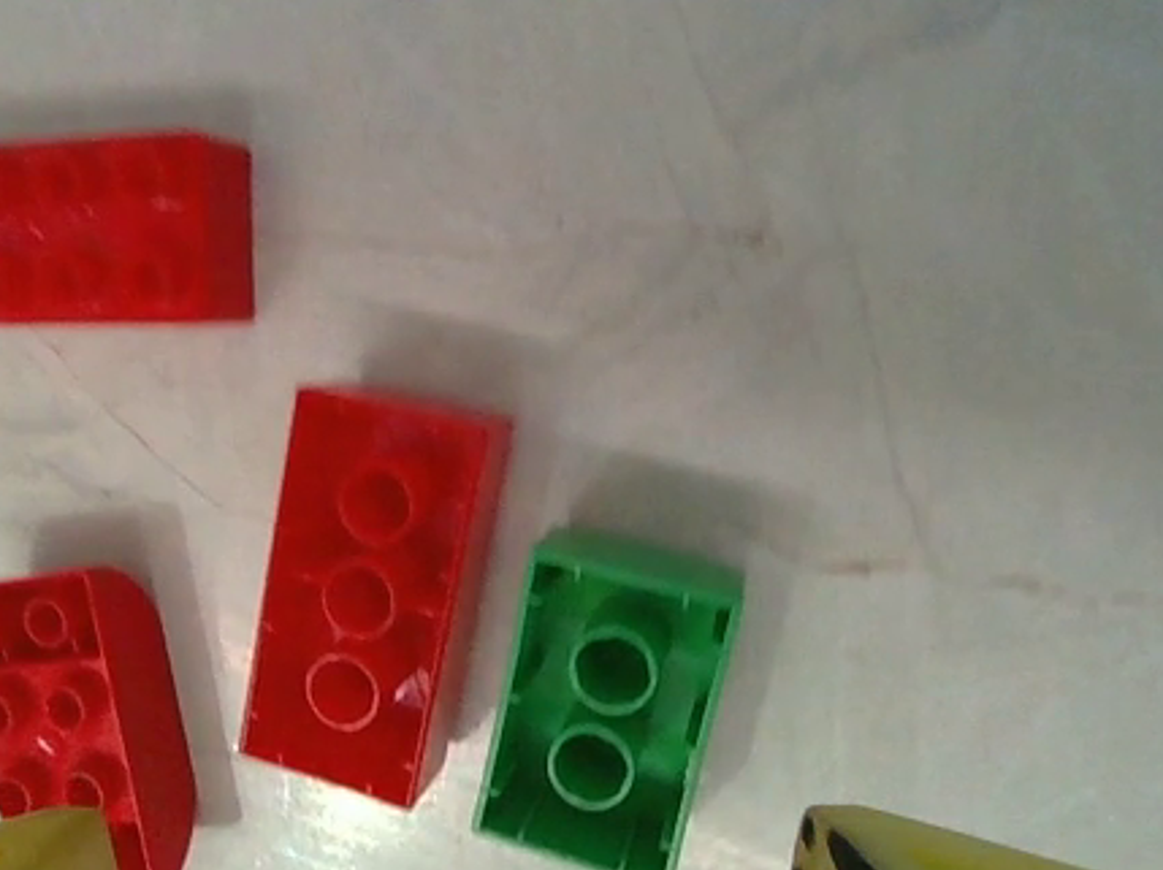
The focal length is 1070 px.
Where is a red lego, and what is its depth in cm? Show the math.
Pixel: (389, 497)
Endpoints: (335, 782), (406, 399)
Apparent size = √((406 - 335)² + (782 - 399)²) = 390 px
Actual size ≈ 6.5 cm
Distance from the camera = focal length · actual size / apparent size = 1070 · 6.5 / 390 = 17.8 cm
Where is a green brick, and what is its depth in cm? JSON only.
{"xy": [624, 640], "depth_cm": 16.3}
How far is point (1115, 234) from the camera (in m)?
0.151
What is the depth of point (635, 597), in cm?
16.3
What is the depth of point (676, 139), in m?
0.167
